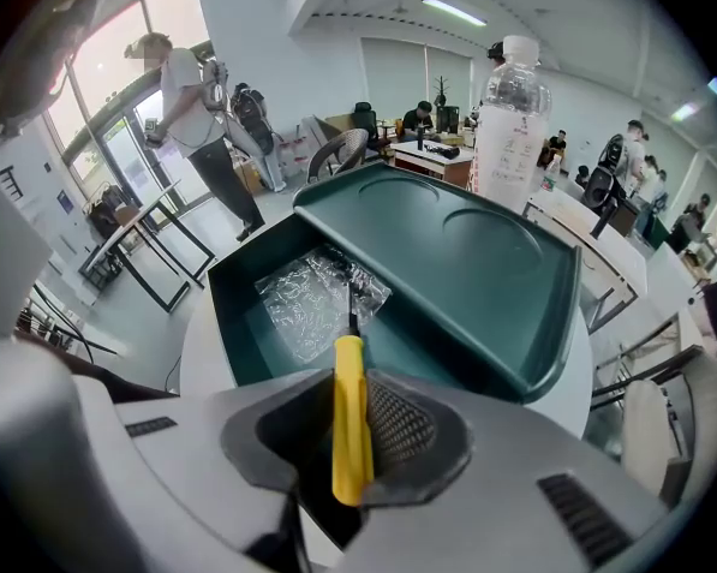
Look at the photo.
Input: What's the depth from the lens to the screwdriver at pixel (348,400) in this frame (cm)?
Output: 8.6 centimeters
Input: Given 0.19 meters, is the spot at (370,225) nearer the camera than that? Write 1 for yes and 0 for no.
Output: 1
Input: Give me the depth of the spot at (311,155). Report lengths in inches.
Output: 99.1 inches
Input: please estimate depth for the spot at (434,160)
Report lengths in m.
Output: 1.023 meters
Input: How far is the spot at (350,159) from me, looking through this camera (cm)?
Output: 77.4 centimeters
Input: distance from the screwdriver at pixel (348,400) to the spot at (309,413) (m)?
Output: 0.021 meters
